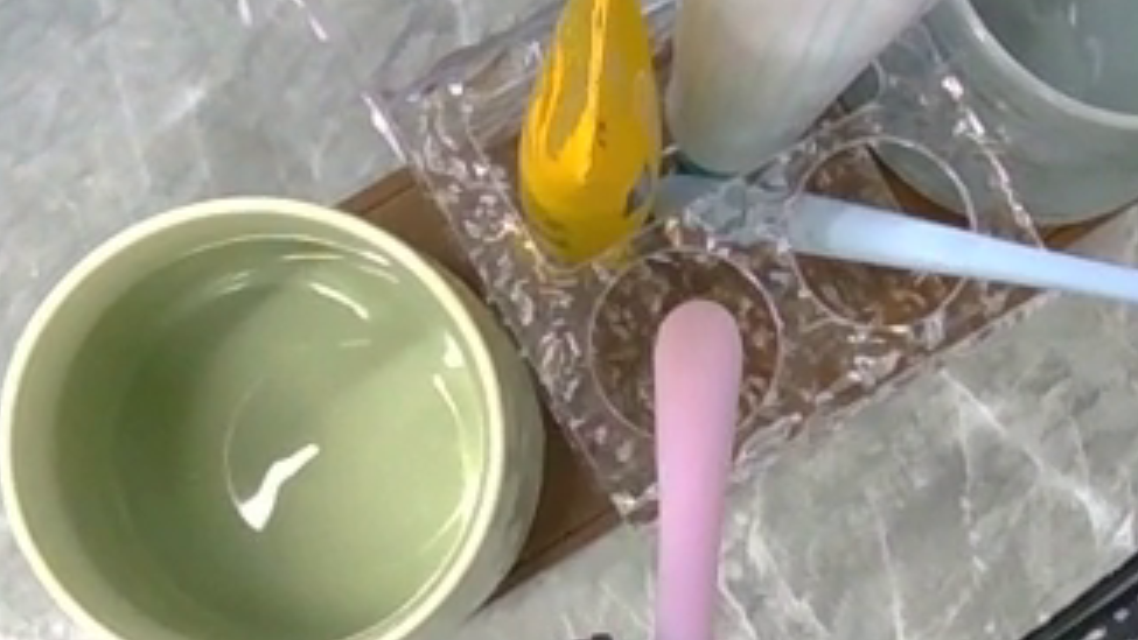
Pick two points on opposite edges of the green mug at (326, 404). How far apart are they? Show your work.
Real size ≈ 9.3 cm
Edges: (44, 579), (479, 311)
Apparent size = √((479 − 44)² + (579 − 311)²) = 511 px
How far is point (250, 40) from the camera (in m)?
0.39
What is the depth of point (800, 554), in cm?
40.6
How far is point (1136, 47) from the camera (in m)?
0.38
